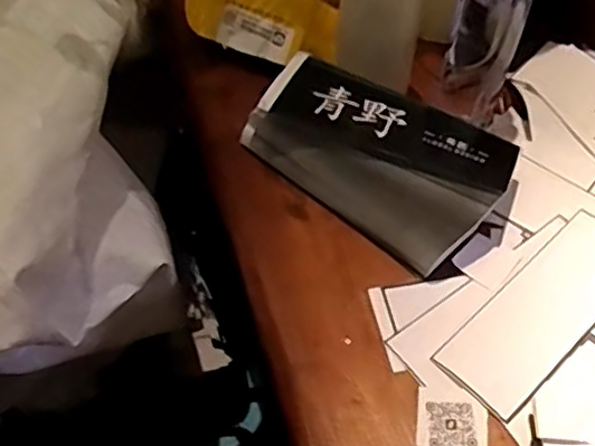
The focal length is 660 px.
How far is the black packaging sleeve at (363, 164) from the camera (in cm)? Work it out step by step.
Endpoints: (280, 71), (483, 221)
Real size ≈ 21.5 cm
Size in pixels = √((483 - 280)² + (221 - 71)²) = 252 px
Distance = focal length · real size / size in pixels = 660 · 21.5 / 252 = 56.3 cm
